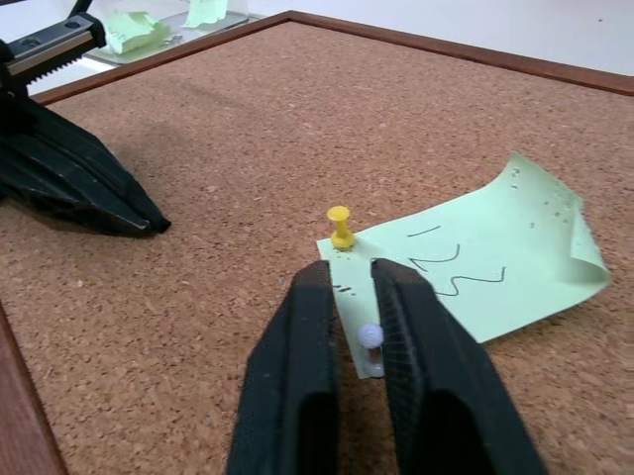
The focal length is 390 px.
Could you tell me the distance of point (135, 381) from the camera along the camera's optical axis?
9.7 centimetres

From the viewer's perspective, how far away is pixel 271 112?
20.1 centimetres

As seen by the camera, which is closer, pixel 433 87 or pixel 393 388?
pixel 393 388

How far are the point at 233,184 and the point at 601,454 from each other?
0.447 feet

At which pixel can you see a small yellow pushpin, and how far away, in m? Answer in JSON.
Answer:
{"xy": [339, 226], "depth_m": 0.119}

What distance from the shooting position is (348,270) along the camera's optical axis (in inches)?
4.64

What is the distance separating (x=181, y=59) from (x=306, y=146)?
16.5cm

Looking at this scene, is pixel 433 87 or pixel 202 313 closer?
pixel 202 313

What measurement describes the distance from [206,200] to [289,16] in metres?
0.250

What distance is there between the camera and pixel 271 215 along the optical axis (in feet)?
0.461

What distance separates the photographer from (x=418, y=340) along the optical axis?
0.067 metres

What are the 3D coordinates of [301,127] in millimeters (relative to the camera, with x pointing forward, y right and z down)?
(186, -5, -53)

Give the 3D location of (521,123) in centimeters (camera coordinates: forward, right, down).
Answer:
(17.3, 9.5, -5.1)

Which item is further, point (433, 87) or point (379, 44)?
point (379, 44)

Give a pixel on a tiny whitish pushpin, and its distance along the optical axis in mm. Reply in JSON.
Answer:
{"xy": [369, 339], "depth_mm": 88}

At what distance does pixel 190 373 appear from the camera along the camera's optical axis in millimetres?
98

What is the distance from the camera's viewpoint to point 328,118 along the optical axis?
19.1 cm

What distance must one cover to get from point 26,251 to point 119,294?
0.049 m

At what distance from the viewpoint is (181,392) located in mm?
94
